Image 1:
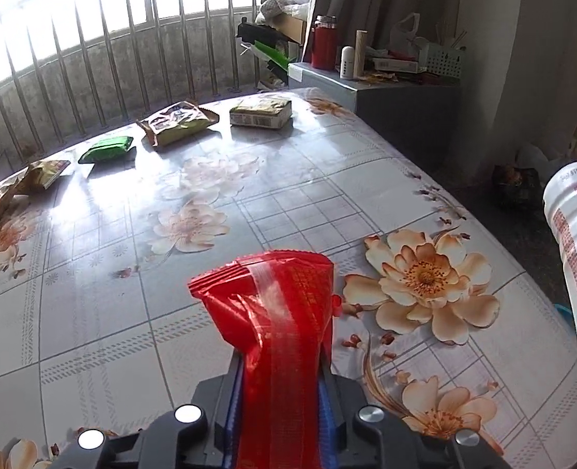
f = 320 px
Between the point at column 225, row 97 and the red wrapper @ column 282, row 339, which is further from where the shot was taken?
point at column 225, row 97
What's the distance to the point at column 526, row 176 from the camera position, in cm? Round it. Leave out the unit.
101
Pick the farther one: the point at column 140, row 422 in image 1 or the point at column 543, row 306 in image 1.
point at column 543, row 306 in image 1
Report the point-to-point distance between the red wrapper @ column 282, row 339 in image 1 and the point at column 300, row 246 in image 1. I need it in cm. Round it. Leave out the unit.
16
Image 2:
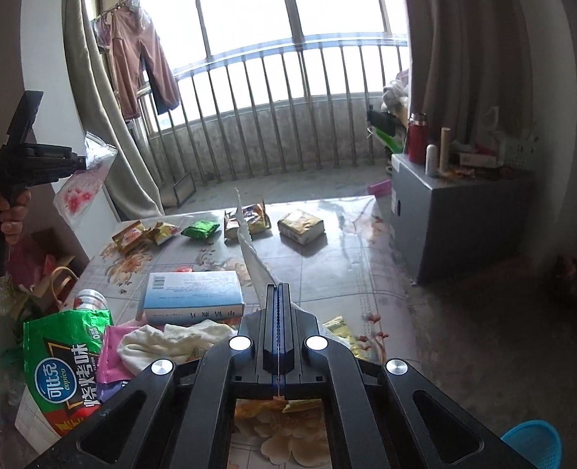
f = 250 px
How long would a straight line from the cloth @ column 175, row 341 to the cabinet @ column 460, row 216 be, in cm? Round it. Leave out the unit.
87
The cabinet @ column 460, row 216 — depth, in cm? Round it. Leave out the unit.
71
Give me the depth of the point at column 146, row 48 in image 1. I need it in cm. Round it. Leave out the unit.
153
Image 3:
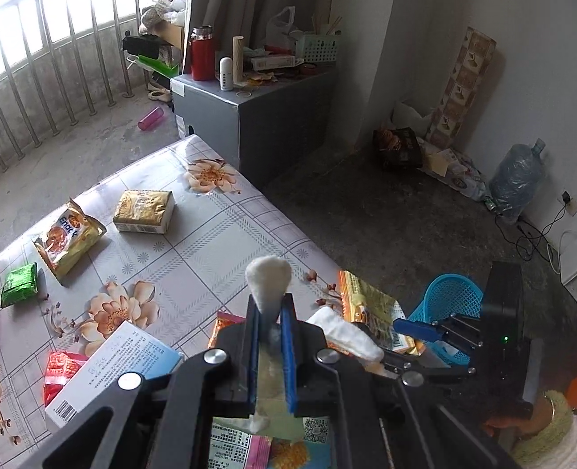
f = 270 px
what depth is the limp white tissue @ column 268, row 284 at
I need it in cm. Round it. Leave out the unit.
10
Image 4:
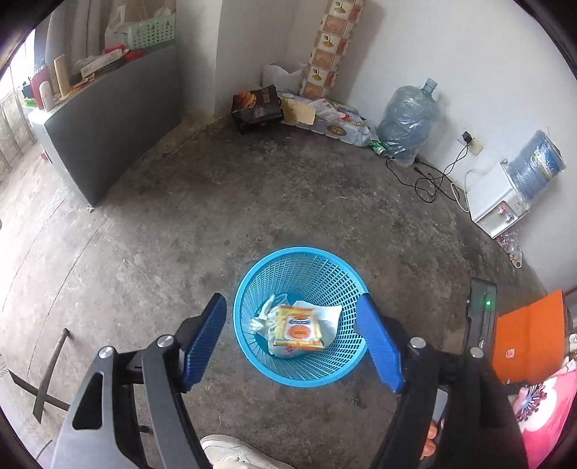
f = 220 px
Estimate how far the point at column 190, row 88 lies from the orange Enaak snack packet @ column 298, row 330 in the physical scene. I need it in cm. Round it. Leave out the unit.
104
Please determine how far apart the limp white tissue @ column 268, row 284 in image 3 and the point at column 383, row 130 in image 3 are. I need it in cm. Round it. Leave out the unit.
133
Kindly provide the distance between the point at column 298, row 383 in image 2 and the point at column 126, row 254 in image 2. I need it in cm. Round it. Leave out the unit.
59
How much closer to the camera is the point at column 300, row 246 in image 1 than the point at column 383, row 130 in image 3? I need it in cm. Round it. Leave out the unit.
97
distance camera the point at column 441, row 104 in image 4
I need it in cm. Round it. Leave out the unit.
81
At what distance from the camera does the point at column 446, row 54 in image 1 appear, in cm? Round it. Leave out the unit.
93
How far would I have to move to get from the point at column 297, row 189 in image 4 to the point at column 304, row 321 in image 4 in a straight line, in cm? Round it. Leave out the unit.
46
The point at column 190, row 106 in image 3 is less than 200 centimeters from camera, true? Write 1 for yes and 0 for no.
1
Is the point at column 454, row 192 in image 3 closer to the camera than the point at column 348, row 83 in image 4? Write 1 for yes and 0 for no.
0
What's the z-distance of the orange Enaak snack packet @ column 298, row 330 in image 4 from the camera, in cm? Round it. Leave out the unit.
46
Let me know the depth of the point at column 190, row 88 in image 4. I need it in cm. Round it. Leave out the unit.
75
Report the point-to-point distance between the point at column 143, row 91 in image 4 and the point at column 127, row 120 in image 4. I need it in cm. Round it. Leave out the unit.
12
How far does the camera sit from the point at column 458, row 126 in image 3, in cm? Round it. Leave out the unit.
117
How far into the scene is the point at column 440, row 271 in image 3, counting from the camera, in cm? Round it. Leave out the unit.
91
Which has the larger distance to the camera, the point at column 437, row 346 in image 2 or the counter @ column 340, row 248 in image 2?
point at column 437, row 346 in image 2
